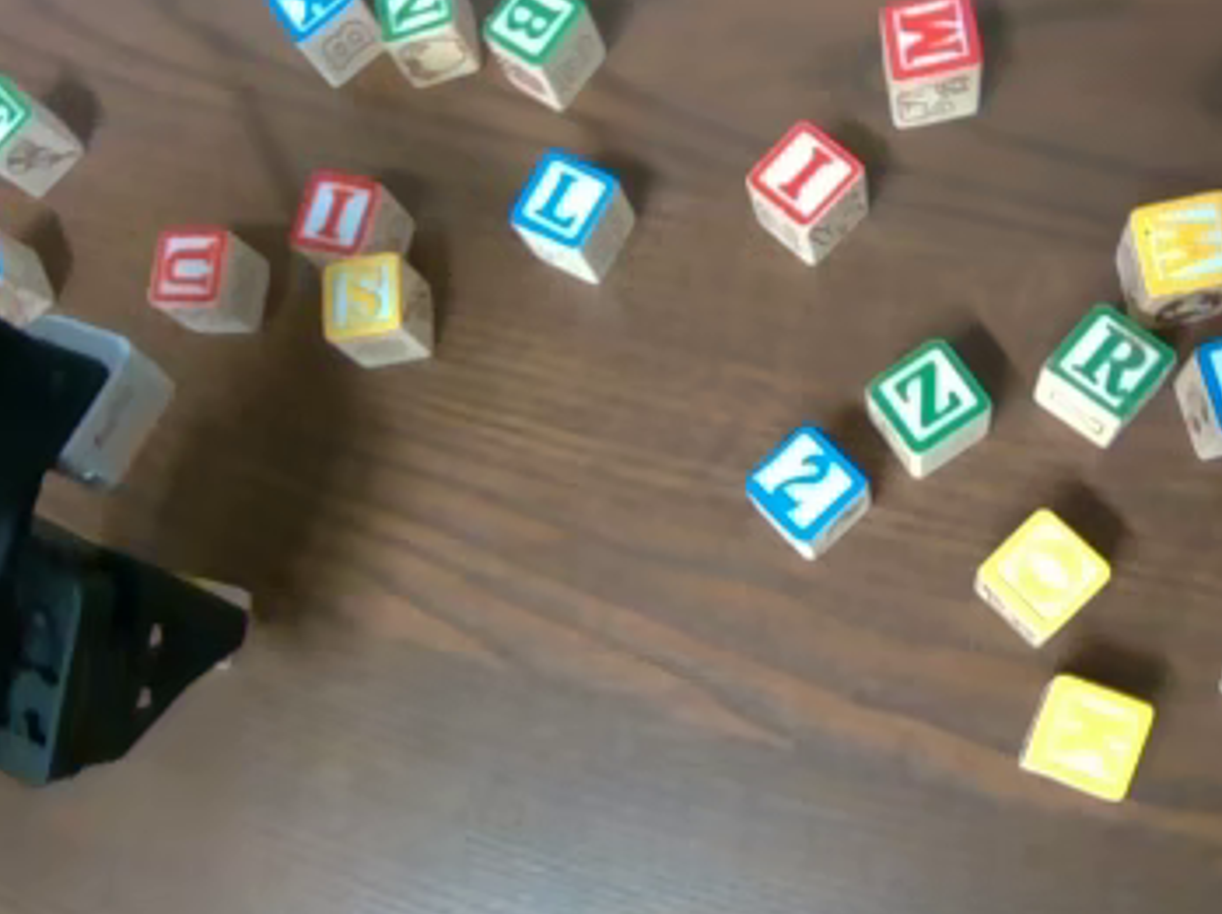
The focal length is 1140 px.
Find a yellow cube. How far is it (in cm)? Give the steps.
Pixel: (1045, 572)
Edges: (1001, 616), (1080, 537)
Size in pixels = √((1080 - 1001)² + (616 - 537)²) = 112 px
True size ≈ 3.4 cm
Distance from the camera = focal length · true size / size in pixels = 1140 · 3.4 / 112 = 34.6 cm
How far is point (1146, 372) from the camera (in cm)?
35.2
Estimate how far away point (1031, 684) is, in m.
0.375
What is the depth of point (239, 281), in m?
0.438
